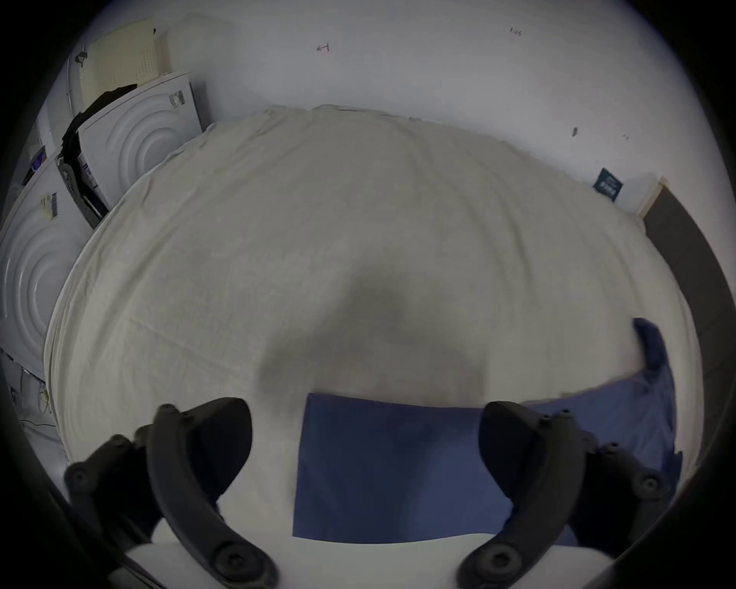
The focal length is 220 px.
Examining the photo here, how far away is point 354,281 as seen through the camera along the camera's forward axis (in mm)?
175

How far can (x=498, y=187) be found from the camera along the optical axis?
0.939 feet

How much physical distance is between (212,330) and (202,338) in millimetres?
12

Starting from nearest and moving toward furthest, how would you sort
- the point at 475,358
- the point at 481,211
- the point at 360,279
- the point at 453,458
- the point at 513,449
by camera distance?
the point at 513,449 < the point at 453,458 < the point at 475,358 < the point at 360,279 < the point at 481,211

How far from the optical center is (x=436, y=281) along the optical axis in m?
0.179

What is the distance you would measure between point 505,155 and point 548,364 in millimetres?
551

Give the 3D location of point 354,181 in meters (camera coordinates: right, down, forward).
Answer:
(-0.018, -0.148, 0.258)

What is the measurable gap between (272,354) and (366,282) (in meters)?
0.091

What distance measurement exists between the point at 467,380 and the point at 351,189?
0.238m

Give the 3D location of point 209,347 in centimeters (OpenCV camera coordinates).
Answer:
(-12.5, 4.1, 13.9)

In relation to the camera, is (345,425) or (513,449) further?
(345,425)

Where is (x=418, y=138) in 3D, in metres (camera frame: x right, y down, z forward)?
(0.108, -0.341, 0.386)

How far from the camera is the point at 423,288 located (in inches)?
6.87

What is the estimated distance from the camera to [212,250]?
0.189 meters

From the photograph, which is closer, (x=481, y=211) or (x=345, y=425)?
(x=345, y=425)

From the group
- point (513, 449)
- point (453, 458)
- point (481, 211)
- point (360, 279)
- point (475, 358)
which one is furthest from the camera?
point (481, 211)

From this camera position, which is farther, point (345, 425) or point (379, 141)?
point (379, 141)

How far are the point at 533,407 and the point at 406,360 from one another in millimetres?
111

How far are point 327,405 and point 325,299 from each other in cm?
7.8

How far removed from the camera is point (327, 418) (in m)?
0.121

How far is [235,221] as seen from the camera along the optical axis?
0.694 feet

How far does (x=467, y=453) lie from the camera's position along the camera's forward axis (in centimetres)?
11.0

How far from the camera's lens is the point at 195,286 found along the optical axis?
0.166 metres
